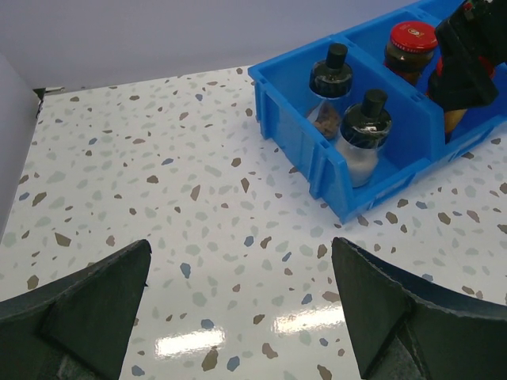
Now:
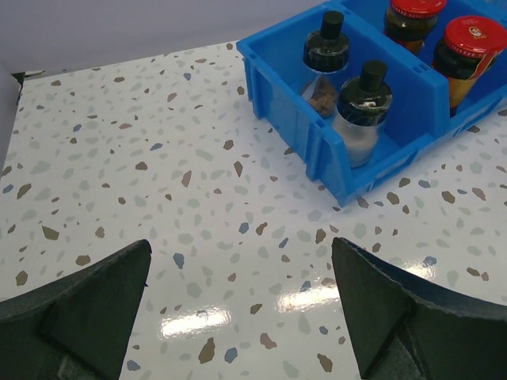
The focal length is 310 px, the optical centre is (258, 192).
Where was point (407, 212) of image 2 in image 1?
[405, 231]
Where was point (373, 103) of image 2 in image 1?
[374, 127]
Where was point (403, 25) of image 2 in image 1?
[402, 58]
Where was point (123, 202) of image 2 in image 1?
[134, 212]
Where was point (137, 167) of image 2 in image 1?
[148, 180]
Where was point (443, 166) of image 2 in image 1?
[439, 189]
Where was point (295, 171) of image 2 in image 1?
[299, 189]
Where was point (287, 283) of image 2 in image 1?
[289, 295]
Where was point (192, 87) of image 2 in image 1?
[203, 107]
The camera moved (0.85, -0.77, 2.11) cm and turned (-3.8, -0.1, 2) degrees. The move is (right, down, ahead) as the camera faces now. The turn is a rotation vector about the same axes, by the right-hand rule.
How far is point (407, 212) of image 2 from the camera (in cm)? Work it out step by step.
Same point in image 1: (405, 231)
Lens distortion: small
Corrected for the turn = (405, 231) rotated by (3.8, 0.1, -2) degrees = (406, 205)
Shift in y = 205 - 212 = -7 px, too small to triangulate
Depth ≈ 39.1 cm
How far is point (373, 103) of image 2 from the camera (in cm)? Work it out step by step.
Same point in image 1: (374, 127)
Lens distortion: small
Corrected for the turn = (374, 127) rotated by (3.8, 0.1, -2) degrees = (374, 101)
Shift in y = 101 - 103 = -2 px, too small to triangulate
Depth ≈ 32.9 cm
